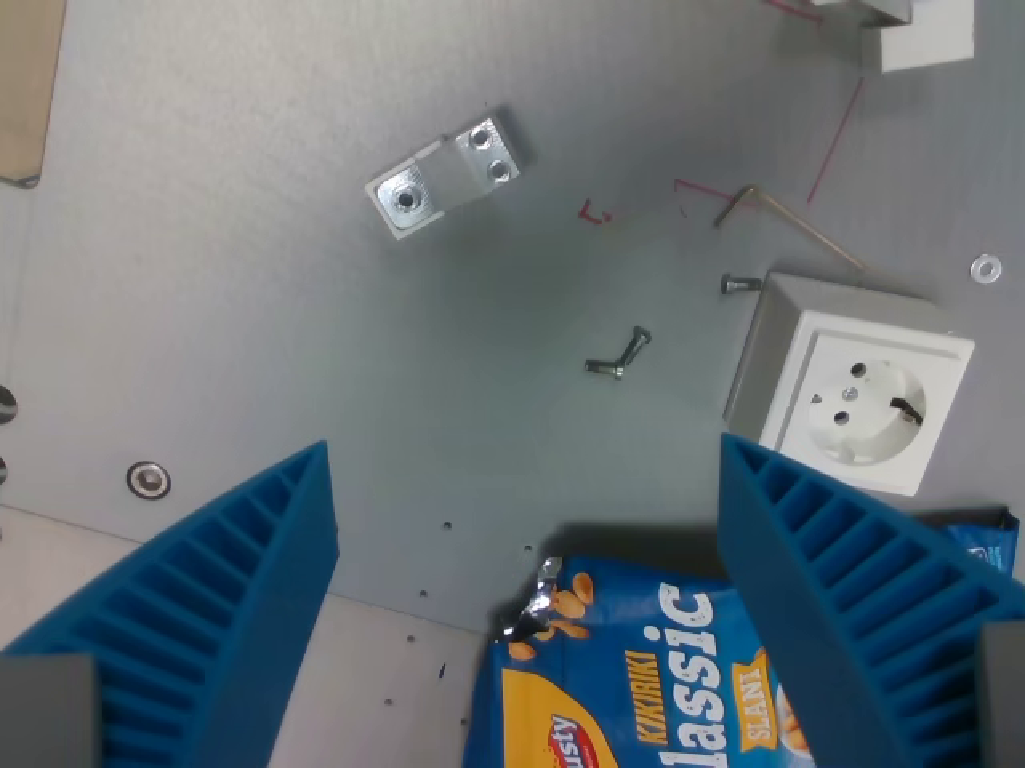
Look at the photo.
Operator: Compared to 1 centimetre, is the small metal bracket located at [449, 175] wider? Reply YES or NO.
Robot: YES
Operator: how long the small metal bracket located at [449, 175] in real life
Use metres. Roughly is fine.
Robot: 0.05 metres
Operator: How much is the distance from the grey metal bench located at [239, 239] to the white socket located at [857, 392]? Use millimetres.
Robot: 232 millimetres
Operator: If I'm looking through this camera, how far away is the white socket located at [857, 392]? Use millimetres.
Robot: 351 millimetres
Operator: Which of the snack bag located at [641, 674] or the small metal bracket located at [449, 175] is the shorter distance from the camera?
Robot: the small metal bracket
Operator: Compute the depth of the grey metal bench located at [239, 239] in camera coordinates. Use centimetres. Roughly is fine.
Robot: 36 centimetres
